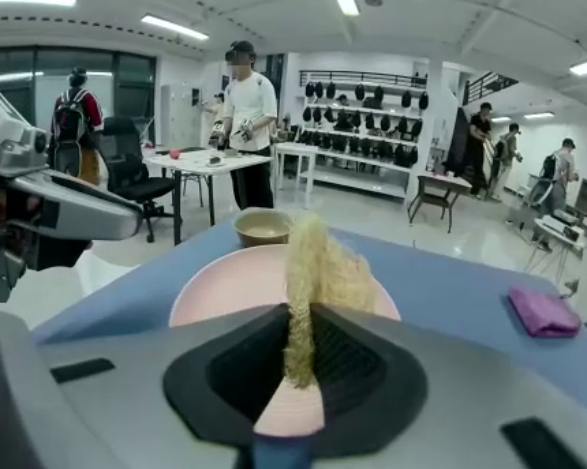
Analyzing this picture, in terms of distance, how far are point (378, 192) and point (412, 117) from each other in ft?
4.457

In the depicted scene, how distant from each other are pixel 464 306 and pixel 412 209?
112.22 inches

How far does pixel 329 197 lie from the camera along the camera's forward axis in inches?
120.56

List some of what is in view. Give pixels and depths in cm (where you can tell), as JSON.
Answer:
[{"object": "yellow sponge", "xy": [316, 269]}, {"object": "purple cloth", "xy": [546, 310]}, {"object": "round pink plate", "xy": [225, 284], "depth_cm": 27.4}, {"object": "tan bowl", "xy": [264, 225], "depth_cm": 41.8}]

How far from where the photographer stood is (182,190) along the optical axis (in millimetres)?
2739

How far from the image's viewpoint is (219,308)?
24.6cm

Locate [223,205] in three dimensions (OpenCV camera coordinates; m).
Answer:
(-0.863, -0.346, 2.429)

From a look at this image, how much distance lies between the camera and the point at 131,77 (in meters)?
3.020

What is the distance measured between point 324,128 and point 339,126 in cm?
26.3

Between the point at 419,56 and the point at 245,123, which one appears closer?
the point at 245,123

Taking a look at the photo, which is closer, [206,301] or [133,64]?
[206,301]

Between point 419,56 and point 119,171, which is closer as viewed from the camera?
point 119,171

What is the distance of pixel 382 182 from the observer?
3360 millimetres

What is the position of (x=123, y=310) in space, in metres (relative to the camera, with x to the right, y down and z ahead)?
(-0.213, 0.102, 0.217)

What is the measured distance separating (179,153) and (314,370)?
1.560 meters

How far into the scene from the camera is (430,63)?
2.237 metres

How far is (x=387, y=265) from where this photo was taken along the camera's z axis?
14.15 inches

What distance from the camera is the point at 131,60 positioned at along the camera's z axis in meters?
2.819
